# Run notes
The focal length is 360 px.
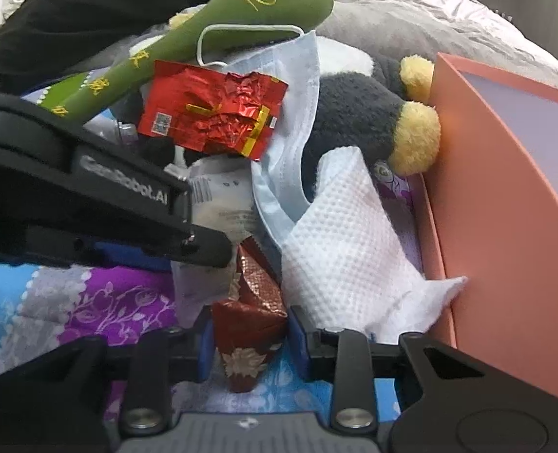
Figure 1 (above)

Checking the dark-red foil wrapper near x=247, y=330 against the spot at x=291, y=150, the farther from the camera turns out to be the spot at x=291, y=150.
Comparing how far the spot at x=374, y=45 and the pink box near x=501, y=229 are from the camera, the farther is the spot at x=374, y=45.
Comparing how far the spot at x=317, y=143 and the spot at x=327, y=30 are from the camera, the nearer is the spot at x=317, y=143.
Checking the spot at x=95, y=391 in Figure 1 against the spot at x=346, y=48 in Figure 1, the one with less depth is the spot at x=95, y=391 in Figure 1.
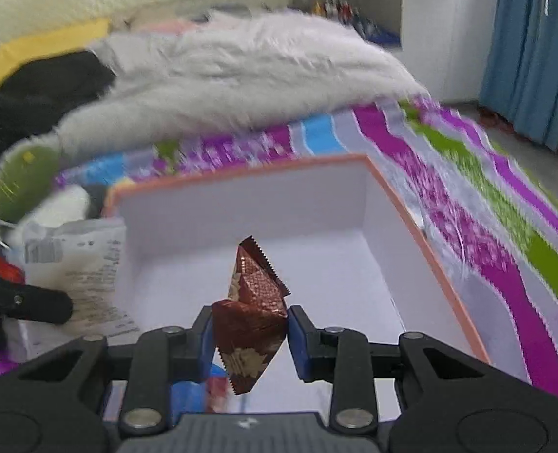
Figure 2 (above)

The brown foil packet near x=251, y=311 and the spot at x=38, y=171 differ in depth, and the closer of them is the brown foil packet near x=251, y=311.
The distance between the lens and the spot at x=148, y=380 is 6.7 cm.
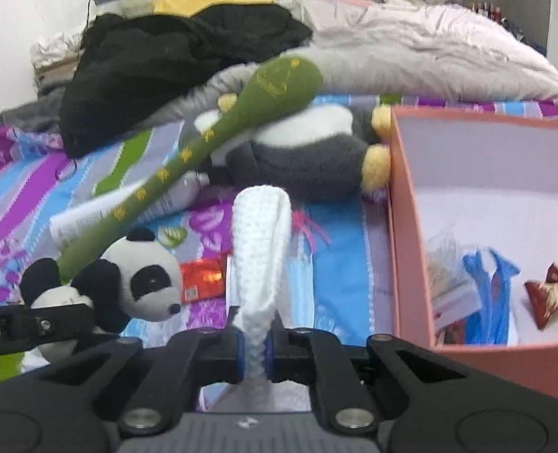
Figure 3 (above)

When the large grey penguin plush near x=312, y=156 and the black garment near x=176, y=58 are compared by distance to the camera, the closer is the large grey penguin plush.
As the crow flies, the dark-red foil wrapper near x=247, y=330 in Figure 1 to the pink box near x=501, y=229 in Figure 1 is 11.2 cm.
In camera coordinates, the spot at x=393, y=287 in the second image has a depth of 38.7 cm.
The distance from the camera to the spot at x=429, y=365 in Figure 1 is 7.4 cm.
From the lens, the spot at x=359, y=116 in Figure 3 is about 46.8 cm away.
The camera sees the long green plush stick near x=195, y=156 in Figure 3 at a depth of 43.7 cm.
